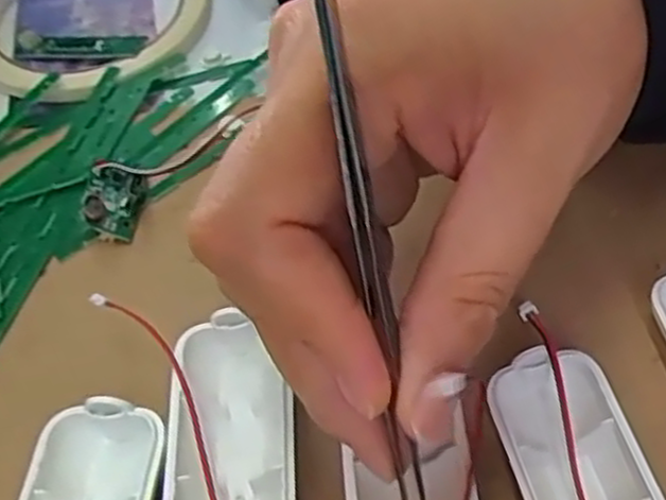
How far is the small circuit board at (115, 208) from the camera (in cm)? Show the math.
Edge pixels: (124, 166), (100, 238)
Physical span ≈ 2.4 cm
Span in pixels = √((124 − 100)² + (238 − 166)²) = 76 px
Focal length ≈ 800 px
Distance = focal length × physical span / span in pixels = 800 × 2.4 / 76 = 25.3 cm
